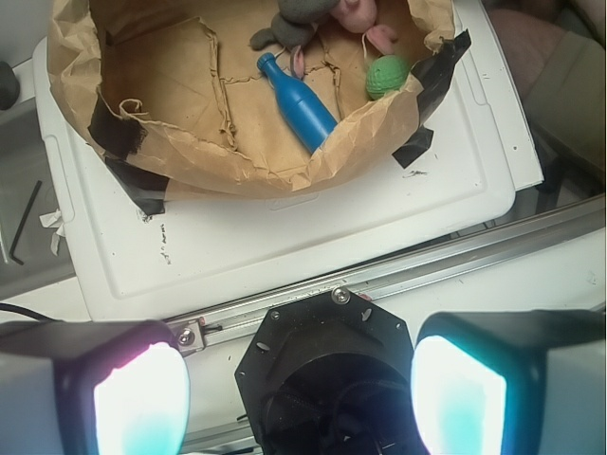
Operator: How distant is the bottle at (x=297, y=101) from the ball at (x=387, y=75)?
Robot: 0.079 metres.
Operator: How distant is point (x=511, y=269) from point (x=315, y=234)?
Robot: 0.191 metres.
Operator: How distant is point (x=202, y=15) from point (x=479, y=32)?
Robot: 0.288 metres.
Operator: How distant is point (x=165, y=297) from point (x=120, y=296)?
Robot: 0.044 metres.
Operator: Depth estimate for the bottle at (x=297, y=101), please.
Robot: 0.269 metres.
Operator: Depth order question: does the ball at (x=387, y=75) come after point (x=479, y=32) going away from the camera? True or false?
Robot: False.
